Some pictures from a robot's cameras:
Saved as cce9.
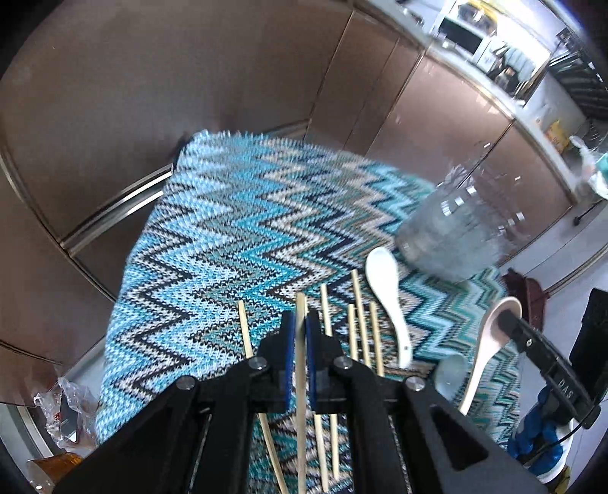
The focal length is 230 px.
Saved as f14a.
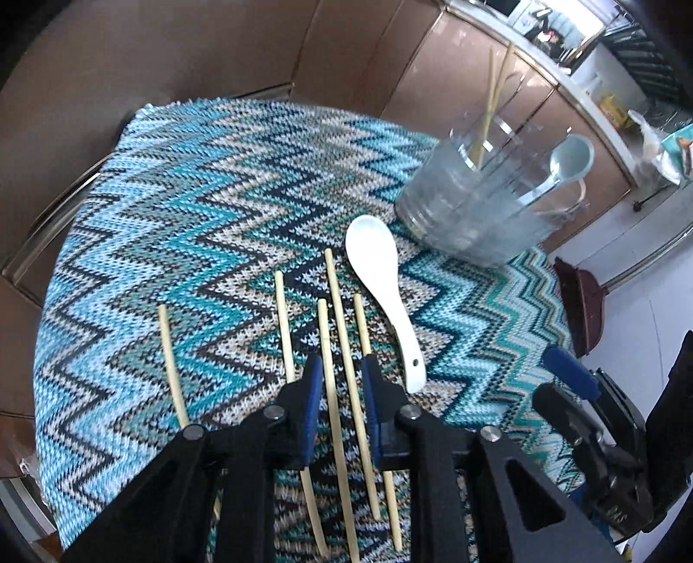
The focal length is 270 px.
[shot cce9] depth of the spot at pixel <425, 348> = 23 centimetres
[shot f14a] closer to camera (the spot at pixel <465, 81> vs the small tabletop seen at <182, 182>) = The small tabletop seen at <182, 182>
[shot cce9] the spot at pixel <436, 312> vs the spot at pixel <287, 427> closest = The spot at pixel <287, 427>
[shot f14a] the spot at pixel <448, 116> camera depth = 75 centimetres
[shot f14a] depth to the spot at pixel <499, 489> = 4 centimetres
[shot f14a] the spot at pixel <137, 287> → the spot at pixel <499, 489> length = 21 centimetres
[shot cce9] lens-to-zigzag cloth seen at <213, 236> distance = 23 centimetres
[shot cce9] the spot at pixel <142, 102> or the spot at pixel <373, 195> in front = The spot at pixel <142, 102>
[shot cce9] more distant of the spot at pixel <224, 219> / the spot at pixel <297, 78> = The spot at pixel <297, 78>
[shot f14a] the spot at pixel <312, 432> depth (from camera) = 7 centimetres
